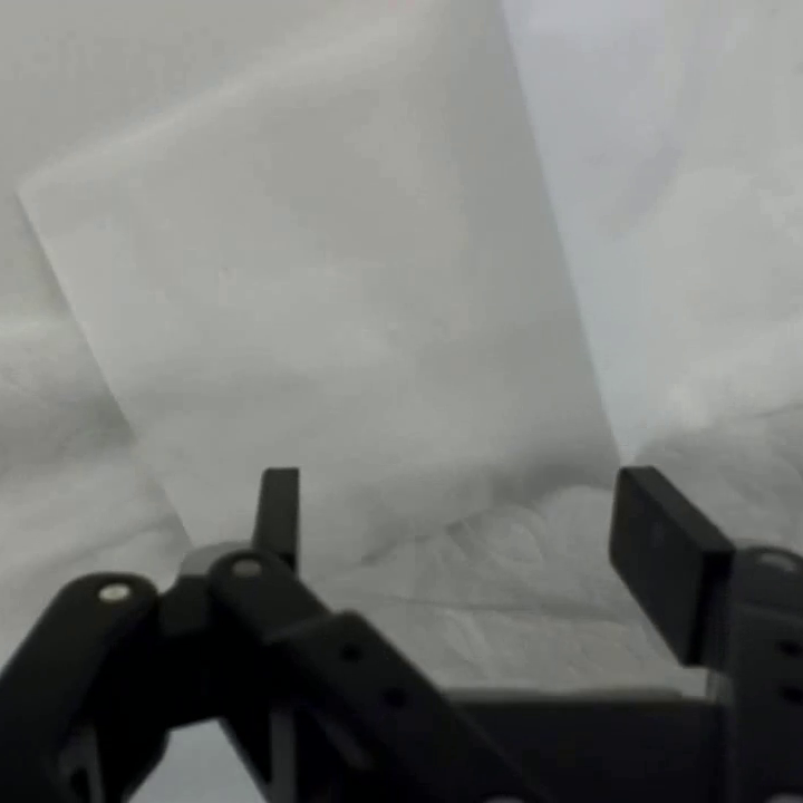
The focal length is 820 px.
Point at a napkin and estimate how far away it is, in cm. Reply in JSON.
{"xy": [308, 279], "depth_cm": 20.4}
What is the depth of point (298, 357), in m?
0.211
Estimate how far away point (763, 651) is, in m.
0.094
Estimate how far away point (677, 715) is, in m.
0.093
